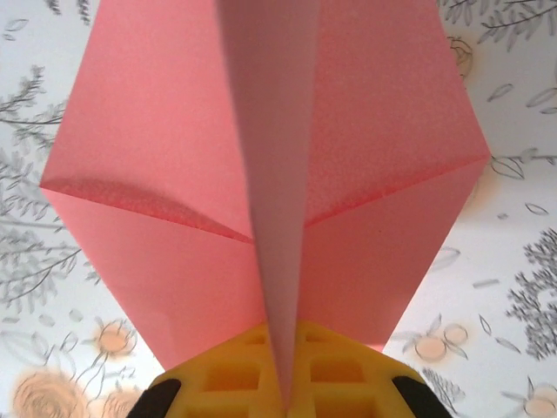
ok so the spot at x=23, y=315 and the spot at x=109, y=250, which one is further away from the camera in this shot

the spot at x=23, y=315

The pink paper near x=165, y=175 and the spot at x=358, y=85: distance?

about 4.5 centimeters

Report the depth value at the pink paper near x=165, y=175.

about 7.1 centimeters

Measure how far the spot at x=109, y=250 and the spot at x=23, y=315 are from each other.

about 12.2 centimeters

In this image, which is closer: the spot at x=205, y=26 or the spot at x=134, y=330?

the spot at x=205, y=26

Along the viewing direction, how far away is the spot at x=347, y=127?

about 7.3 centimeters

